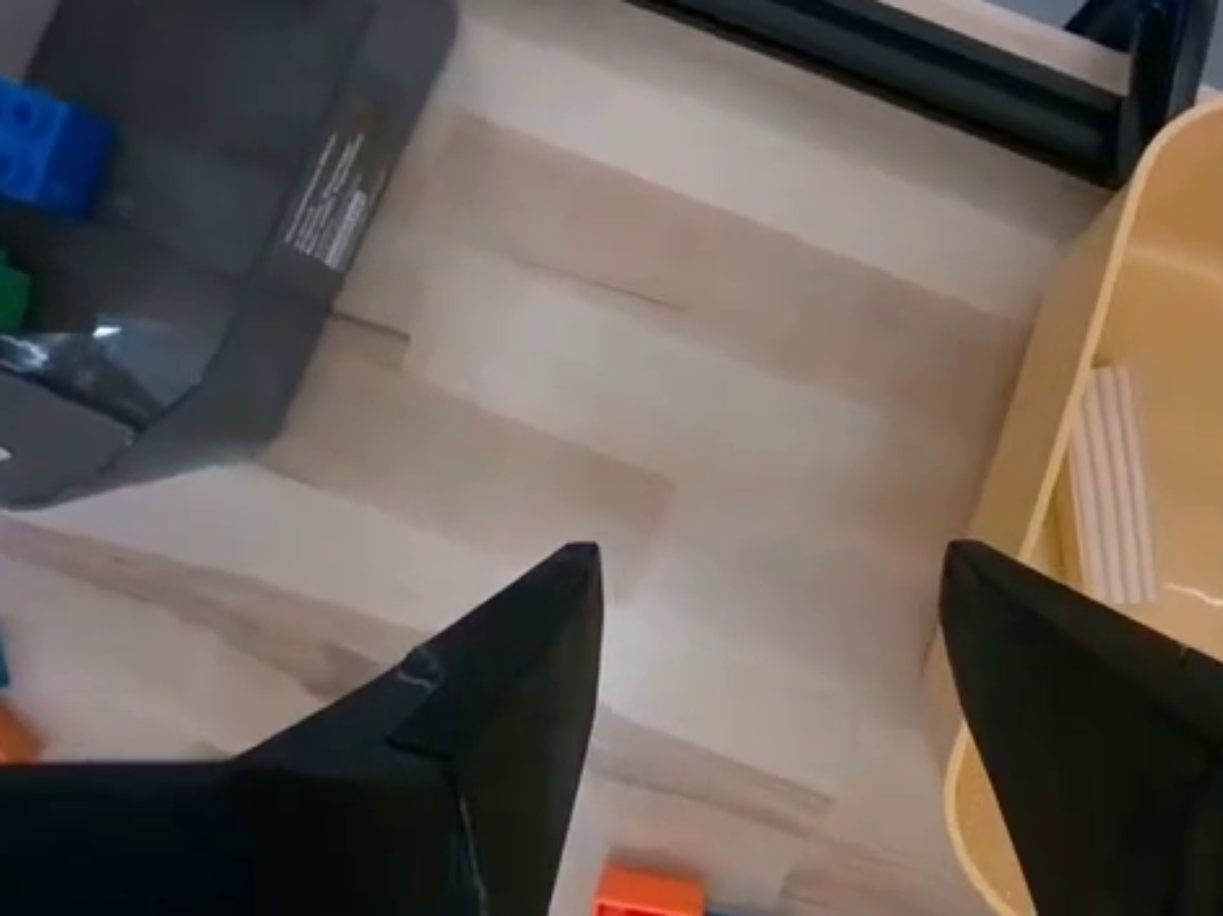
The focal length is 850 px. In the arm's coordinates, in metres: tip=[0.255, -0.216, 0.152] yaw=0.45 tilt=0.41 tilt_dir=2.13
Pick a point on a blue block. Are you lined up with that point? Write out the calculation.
Blue block: pixel (24, 147)
Going straight down, the gripper lands at: (770, 527)
Error right in the image ≈ -0.222 m
Error up in the image ≈ 0.113 m
Image right, in the arm's axes = (cos(yaw), sin(yaw)) = (cos(0.45), sin(0.45)) = (0.900, 0.435)
Image up, in the arm's axes = (-sin(yaw), cos(yaw)) = (-0.435, 0.900)
Move = error right × image right + error up × image up = -0.222 × (0.900, 0.435) + 0.113 × (-0.435, 0.900) = (-0.249, 0.005) m
New position = tip + move = (0.255, -0.216) + (-0.249, 0.005) = (0.006, -0.211) m
Distance to move = √((-0.249)² + 0.005²) = 0.249 m
Lined up (within 0.02 m)? 0.249 ≥ 0.02, so no
